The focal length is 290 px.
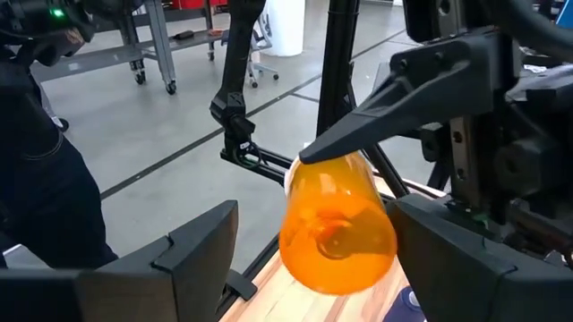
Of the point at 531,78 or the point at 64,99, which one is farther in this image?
the point at 64,99

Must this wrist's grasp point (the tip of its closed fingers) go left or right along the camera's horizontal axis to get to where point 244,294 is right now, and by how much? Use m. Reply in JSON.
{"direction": "left", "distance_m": 0.075}

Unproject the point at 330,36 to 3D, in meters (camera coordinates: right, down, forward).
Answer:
(0.068, -0.197, 0.449)

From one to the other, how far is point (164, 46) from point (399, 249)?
11.885 ft

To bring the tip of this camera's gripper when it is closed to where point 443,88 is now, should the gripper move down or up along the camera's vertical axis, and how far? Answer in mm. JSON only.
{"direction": "up", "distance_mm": 49}

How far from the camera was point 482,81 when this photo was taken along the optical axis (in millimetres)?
112

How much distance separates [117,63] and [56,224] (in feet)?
10.261

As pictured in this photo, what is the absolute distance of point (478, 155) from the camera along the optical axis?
5.61 inches

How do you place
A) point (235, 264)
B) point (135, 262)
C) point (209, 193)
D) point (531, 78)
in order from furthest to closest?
point (209, 193) → point (235, 264) → point (531, 78) → point (135, 262)

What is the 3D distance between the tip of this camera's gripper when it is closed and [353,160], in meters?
0.031

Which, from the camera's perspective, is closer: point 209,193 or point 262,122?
point 209,193

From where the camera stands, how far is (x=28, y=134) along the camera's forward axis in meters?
0.555

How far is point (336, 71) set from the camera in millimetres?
476

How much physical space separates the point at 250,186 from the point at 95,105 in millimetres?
2144

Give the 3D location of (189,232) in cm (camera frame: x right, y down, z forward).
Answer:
(-2.6, 1.8, 7.8)

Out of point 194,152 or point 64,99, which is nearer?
point 194,152

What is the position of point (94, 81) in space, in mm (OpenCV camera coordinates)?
(-2404, -1018, 3596)

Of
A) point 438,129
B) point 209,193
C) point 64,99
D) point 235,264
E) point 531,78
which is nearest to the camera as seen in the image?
point 531,78

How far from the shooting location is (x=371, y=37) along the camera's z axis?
513.2cm

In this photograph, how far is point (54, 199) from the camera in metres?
0.621

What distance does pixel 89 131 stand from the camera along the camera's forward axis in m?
2.579

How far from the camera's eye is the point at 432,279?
0.080m

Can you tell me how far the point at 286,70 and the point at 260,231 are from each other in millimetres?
3082

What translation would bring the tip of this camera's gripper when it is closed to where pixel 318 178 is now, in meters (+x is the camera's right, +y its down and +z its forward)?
(0.001, -0.013, 0.000)

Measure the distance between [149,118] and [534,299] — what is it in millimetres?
3152

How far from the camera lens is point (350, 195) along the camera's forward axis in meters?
0.094

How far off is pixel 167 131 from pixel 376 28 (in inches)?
173.60
